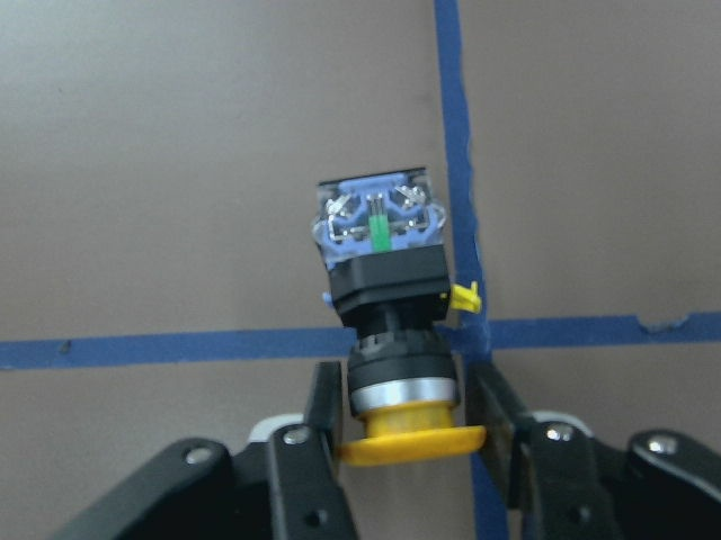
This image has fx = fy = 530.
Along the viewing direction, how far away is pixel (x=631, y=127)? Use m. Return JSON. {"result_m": 0.186}
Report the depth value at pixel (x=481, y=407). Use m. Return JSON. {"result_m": 0.132}
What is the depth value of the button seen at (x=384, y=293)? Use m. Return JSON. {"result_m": 0.141}
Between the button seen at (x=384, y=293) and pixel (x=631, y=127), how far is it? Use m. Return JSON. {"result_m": 0.115}
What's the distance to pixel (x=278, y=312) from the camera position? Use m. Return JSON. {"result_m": 0.171}
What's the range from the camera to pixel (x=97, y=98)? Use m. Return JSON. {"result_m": 0.200}
